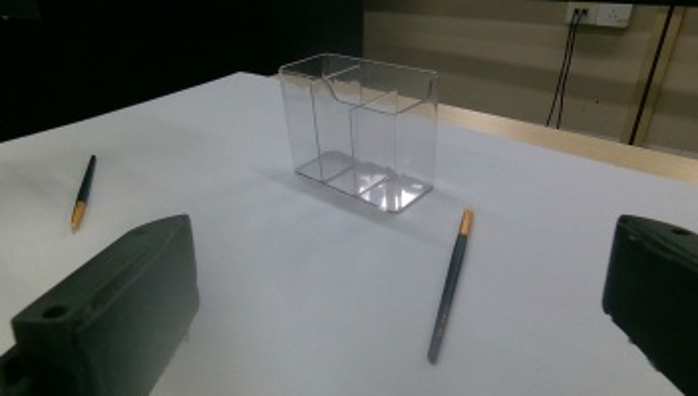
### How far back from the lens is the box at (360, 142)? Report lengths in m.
0.334m.

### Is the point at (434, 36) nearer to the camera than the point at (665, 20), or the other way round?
The point at (665, 20).

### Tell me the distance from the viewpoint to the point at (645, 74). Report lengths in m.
1.265m.

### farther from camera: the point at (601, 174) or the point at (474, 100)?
The point at (474, 100).

